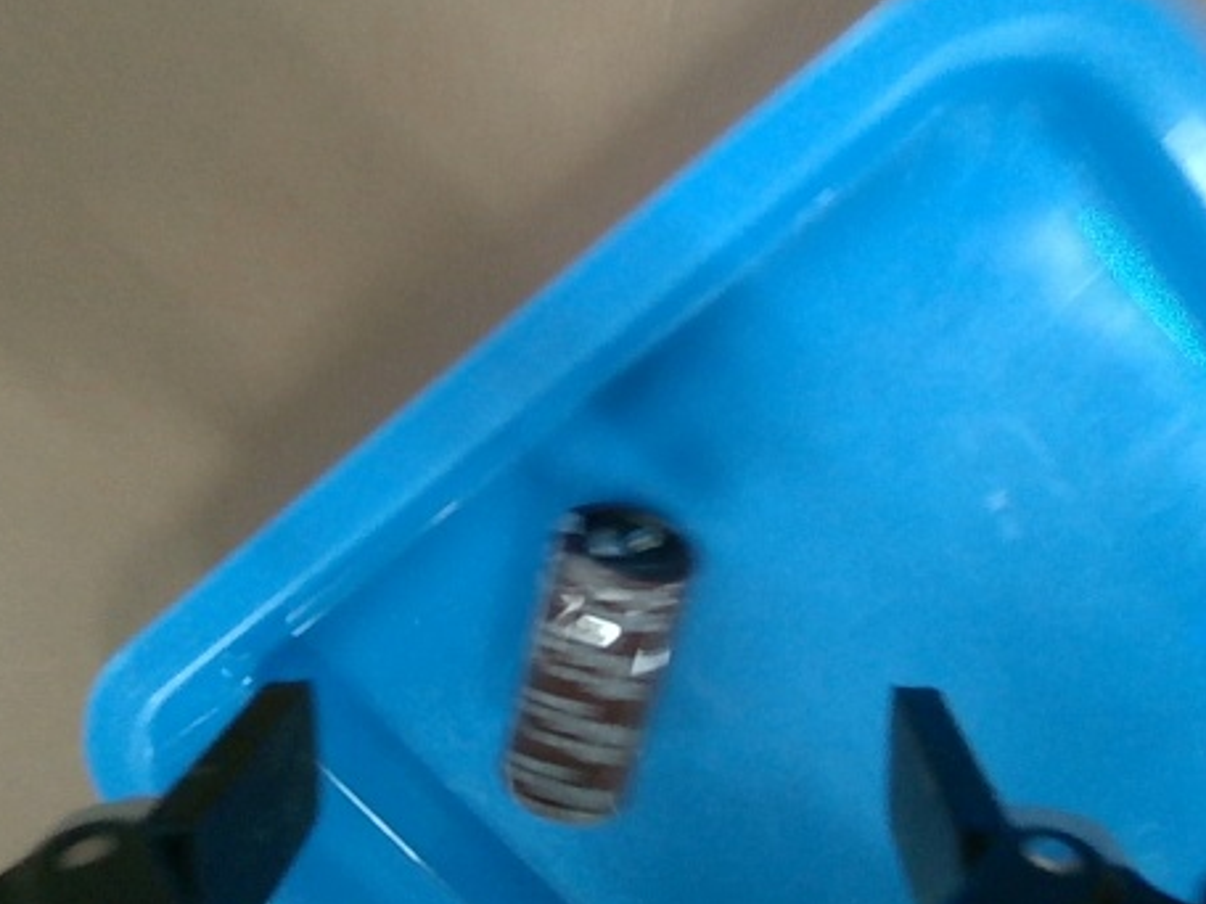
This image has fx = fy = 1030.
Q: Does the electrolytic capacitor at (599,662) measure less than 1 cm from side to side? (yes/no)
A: No.
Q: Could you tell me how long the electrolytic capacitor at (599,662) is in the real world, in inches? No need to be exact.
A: 3 in.
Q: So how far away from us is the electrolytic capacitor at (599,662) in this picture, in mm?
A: 204 mm.
